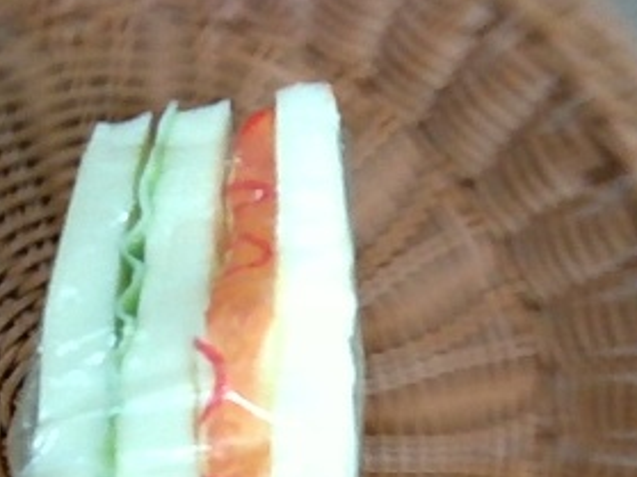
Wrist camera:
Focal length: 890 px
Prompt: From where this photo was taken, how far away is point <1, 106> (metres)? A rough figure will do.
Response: I'd say 0.22 m.

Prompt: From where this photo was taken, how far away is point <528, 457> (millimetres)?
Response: I'd estimate 229 mm.

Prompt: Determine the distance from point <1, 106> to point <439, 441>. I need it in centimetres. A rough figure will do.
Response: 14 cm or so.

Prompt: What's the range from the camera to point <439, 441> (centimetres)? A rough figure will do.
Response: Around 23 cm.

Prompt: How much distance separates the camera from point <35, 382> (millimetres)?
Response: That's 121 mm.

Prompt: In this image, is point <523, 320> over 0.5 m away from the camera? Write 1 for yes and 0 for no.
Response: 0

